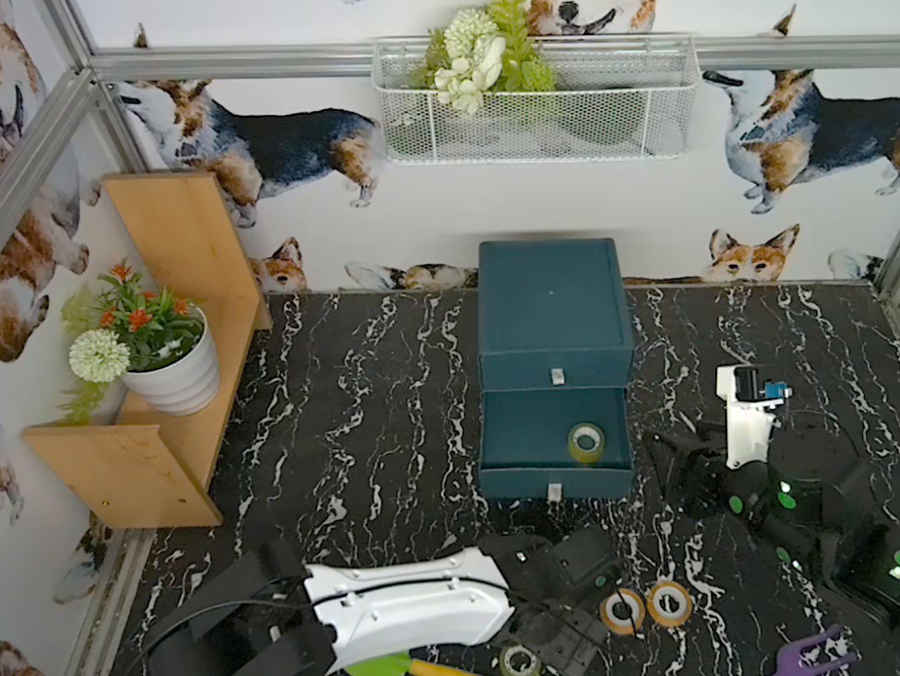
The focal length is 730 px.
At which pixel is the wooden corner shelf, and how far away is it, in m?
(151, 467), 0.839 m
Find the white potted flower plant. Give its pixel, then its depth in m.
(123, 334), 0.889 m
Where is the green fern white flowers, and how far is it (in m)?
(477, 53), 0.804 m
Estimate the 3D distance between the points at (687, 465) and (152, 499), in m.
0.667
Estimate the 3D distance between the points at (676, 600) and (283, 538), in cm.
51.1
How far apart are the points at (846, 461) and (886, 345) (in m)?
0.721
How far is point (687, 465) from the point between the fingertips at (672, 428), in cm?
9.6
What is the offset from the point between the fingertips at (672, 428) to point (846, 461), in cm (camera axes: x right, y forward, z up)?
8.5, -20.6, -0.3
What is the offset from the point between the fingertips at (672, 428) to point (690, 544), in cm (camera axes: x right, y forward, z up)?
6.5, 19.8, -17.1
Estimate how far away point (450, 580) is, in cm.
56.2
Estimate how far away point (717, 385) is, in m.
0.666
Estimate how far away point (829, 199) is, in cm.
115.4
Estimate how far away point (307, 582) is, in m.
0.481
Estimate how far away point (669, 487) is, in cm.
67.2
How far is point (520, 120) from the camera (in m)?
0.884
